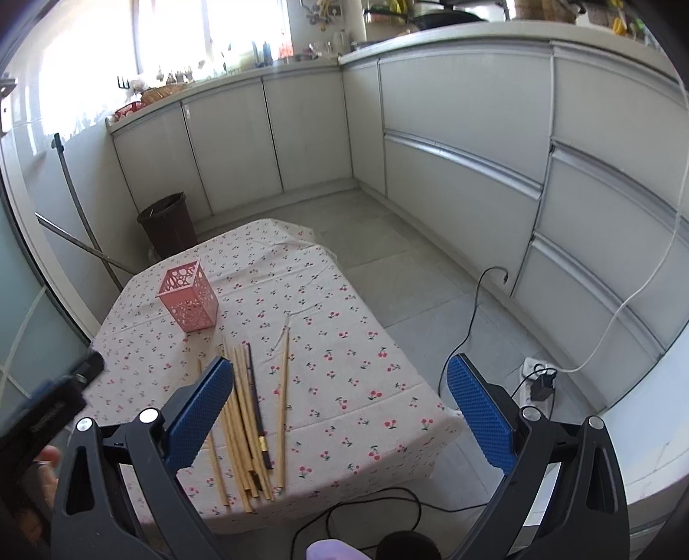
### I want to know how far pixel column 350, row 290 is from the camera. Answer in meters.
0.474m

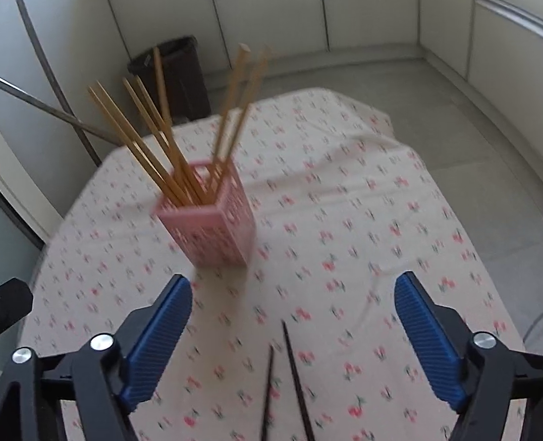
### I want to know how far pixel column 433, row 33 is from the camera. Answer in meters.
0.922m

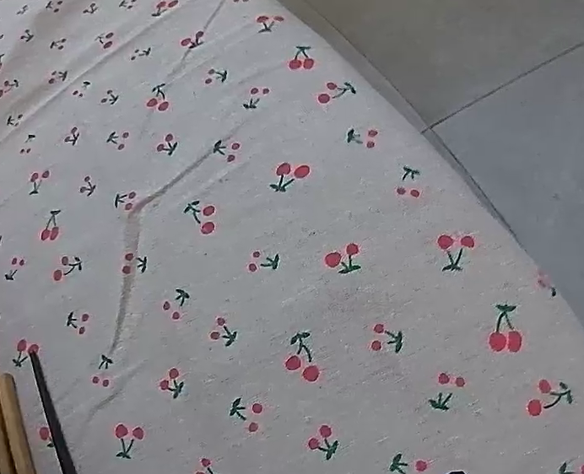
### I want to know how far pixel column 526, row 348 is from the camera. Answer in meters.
0.171m

